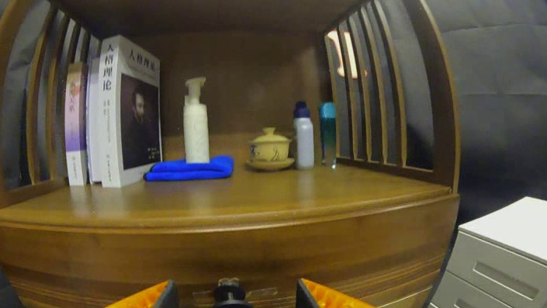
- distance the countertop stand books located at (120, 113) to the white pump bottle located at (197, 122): 0.136 m
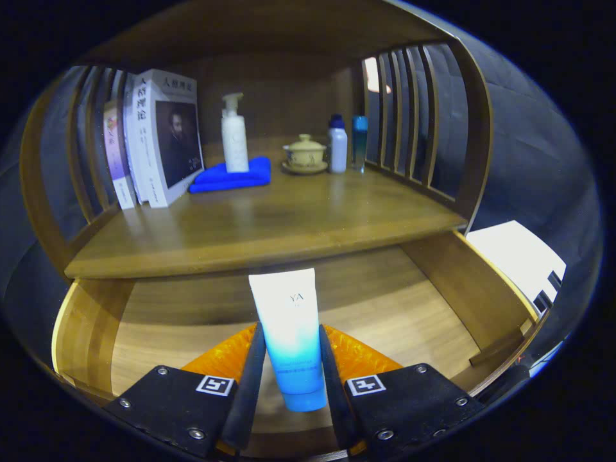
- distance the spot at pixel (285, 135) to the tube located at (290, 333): 0.451 m
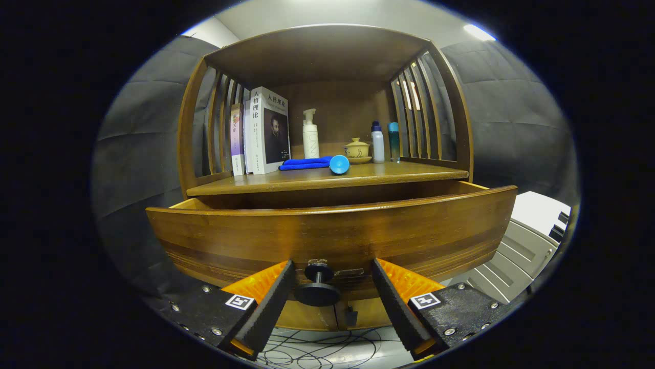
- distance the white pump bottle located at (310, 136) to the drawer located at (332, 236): 0.382 m
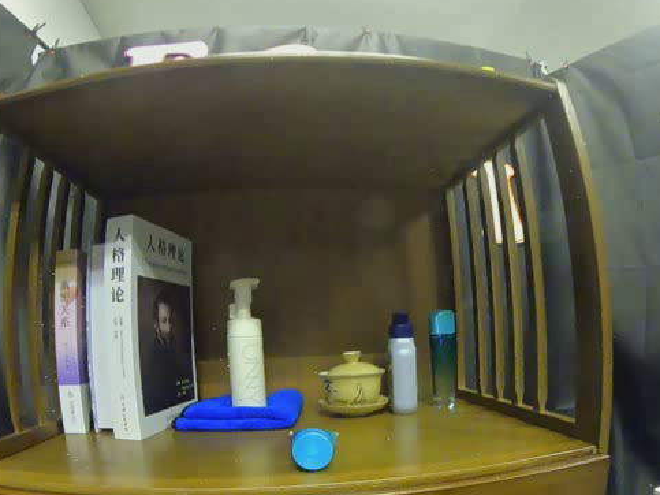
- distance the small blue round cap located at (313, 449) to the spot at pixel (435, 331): 0.307 m
